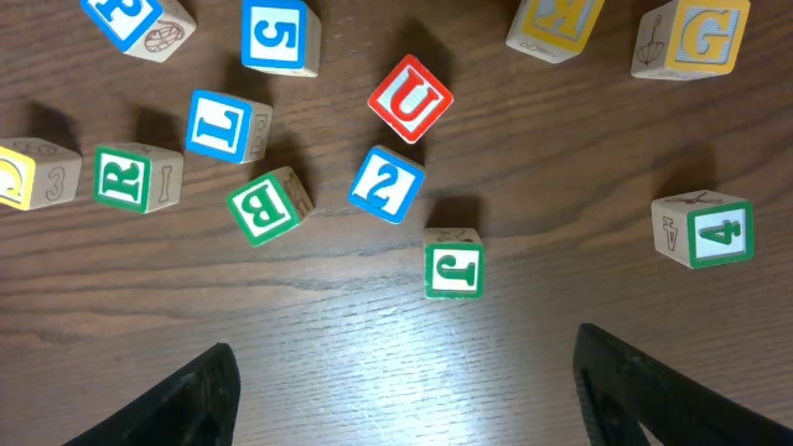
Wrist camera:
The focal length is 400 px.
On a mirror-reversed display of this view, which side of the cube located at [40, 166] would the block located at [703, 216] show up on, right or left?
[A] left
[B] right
[A] left
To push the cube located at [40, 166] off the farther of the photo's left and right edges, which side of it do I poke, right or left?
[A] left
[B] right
[A] left
